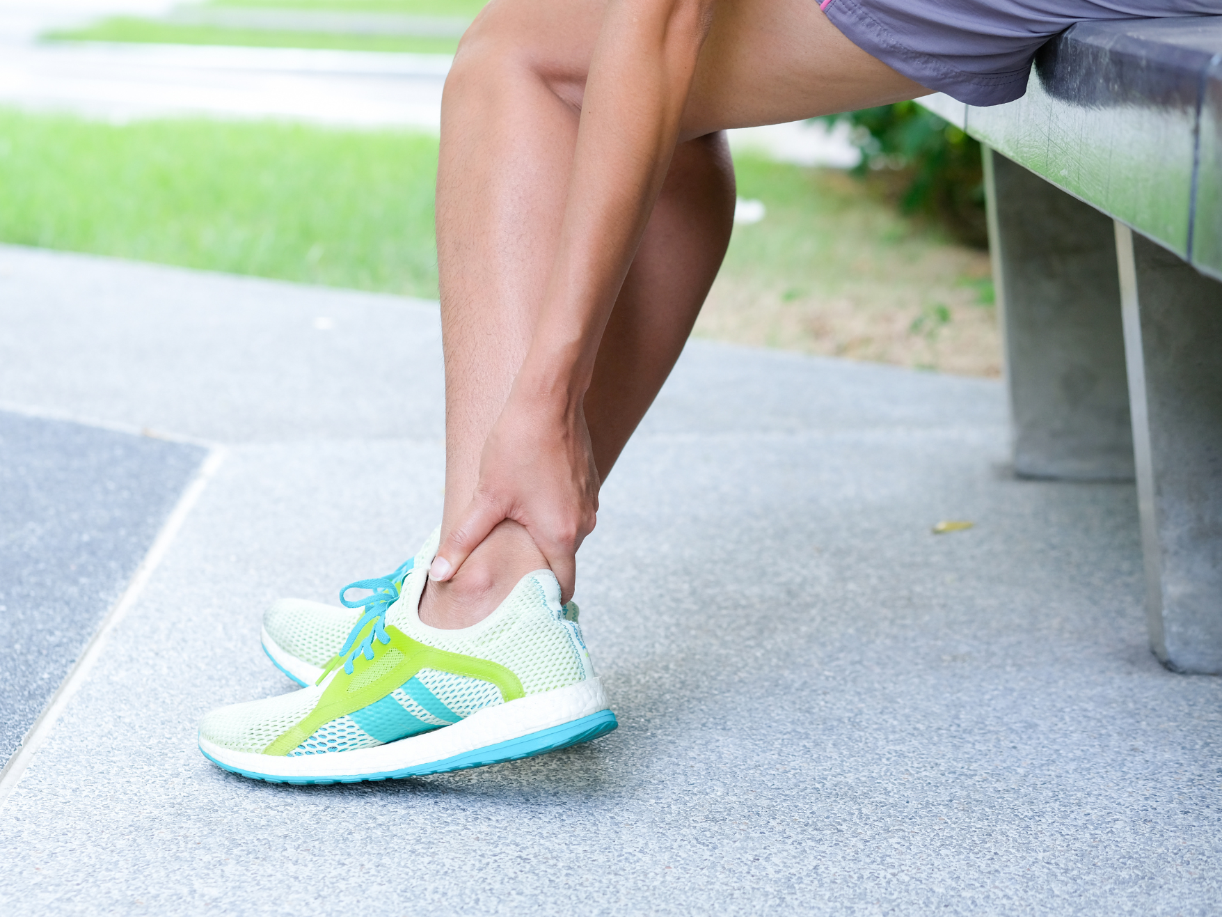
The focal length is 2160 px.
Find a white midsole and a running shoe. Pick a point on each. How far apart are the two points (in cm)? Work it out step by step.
White midsole: at (433, 740), depth ≈ 136.2 cm
Running shoe: at (424, 696), depth ≈ 136.8 cm
Offset in the image plane ≈ 2.8 cm
Depth offset = 136.8 − 136.2 = 0.6 cm
Distance = √(offset in the image plane² + depth offset²) = √(2.8² + 0.6²) = 2.9 cm
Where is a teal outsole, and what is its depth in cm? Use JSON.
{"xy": [464, 759], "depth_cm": 135.6}
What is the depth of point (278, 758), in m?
1.39
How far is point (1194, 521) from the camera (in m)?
1.58
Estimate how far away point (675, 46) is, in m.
1.31
